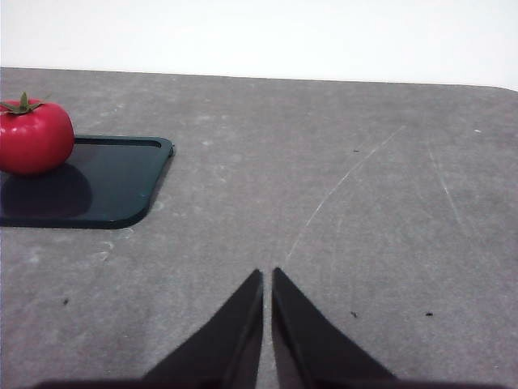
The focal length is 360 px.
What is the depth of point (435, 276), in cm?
28.4
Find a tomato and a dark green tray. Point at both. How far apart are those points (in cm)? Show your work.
Tomato: at (36, 133), depth ≈ 33.4 cm
Dark green tray: at (103, 186), depth ≈ 35.5 cm
Offset in the image plane ≈ 7.0 cm
Depth offset = 35.5 - 33.4 = 2.1 cm
Distance = √(offset in the image plane² + depth offset²) = √(7.0² + 2.1²) = 7.3 cm
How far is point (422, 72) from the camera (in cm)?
68.9
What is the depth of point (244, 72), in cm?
67.8
